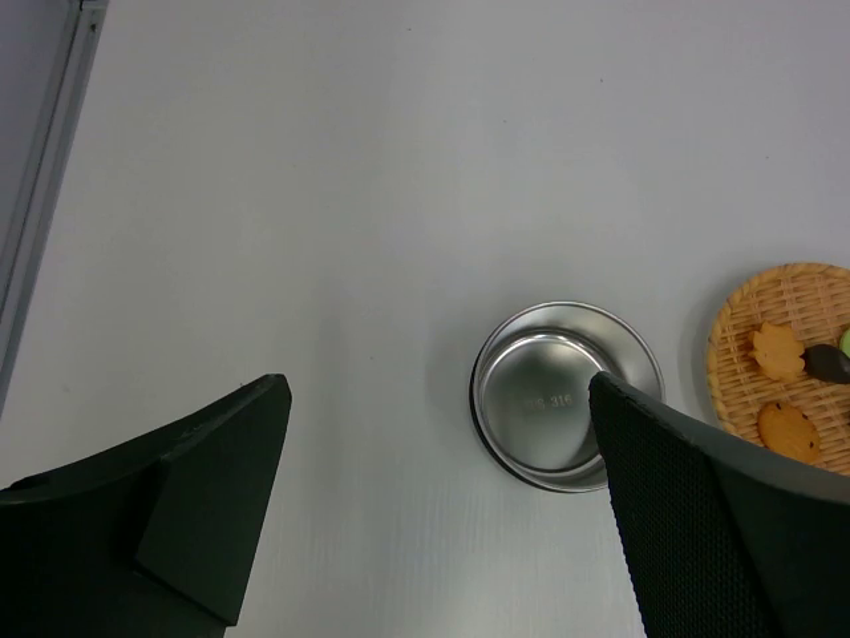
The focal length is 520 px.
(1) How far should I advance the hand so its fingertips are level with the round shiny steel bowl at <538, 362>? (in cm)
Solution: It's 14.0 centimetres.
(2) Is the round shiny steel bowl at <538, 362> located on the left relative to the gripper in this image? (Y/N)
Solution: N
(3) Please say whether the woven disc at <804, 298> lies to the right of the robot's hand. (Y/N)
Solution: Y
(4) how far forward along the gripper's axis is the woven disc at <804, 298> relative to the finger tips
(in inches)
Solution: 7.1 inches from the fingertips.
